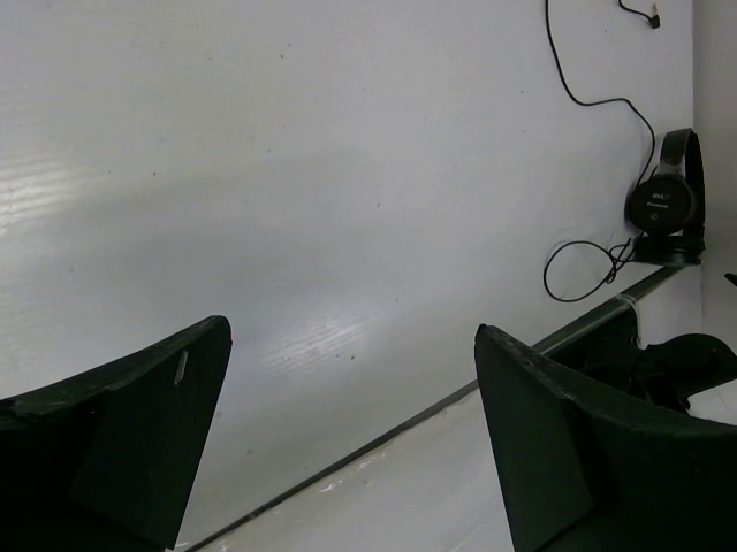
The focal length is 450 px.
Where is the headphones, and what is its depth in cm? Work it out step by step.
Position in the image: (666, 207)
Endpoints: (663, 140), (667, 265)
Apparent span = √((667 − 663)² + (265 − 140)²) = 125 px
True span ≈ 14.9 cm
Distance = focal length × true span / apparent span = 450 × 14.9 / 125 = 53.6 cm
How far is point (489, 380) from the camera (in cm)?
12.9
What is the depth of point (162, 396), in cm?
10.5
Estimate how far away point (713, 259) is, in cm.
66.2
